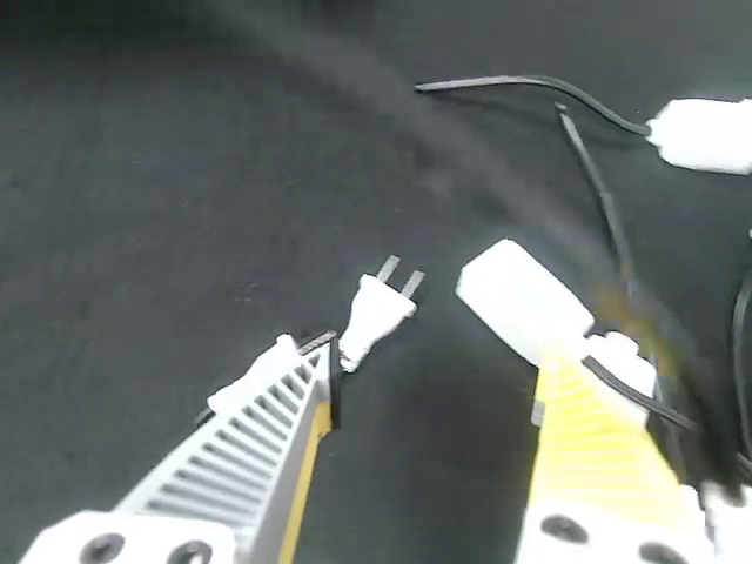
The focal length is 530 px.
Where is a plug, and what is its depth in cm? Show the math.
Pixel: (380, 308)
Edges: (356, 292), (393, 330)
Size in pixels = sqrt((393 - 356)^2 + (330 - 292)^2) = 53 px
True size: about 2.2 cm
Distance from the camera = focal length * true size / size in pixels = 530 * 2.2 / 53 = 22.0 cm
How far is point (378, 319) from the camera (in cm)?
22.3
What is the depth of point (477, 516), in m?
0.21
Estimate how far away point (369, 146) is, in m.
0.27
